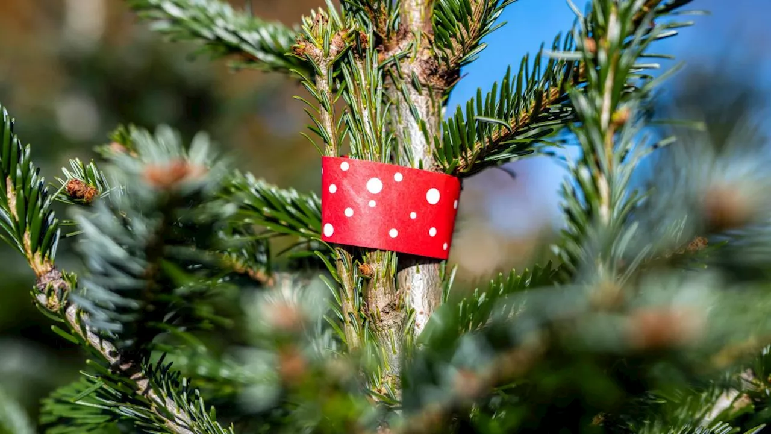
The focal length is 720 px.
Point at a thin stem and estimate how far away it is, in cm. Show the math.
Location: (385, 312)
Edges: (377, 250), (398, 389)
Apparent size = sqrt((398 - 377)**2 + (389 - 250)**2) = 141 px
Physical size ~ 6.4 cm
Distance = focal length * physical size / apparent size = 720 * 6.4 / 141 = 32.7 cm
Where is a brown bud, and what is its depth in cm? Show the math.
Location: (662, 327)
Edges: (628, 330), (701, 324)
Apparent size = sqrt((701 - 628)**2 + (330 - 324)**2) = 73 px
Physical size ~ 2.2 cm
Distance = focal length * physical size / apparent size = 720 * 2.2 / 73 = 21.7 cm
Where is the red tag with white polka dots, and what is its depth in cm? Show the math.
Location: (388, 206)
Edges: (321, 192), (454, 220)
Apparent size = sqrt((454 - 321)**2 + (220 - 192)**2) = 136 px
Physical size ~ 6.1 cm
Distance = focal length * physical size / apparent size = 720 * 6.1 / 136 = 32.3 cm
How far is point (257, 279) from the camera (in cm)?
45.2
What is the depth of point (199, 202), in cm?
24.7
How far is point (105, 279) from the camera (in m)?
0.255
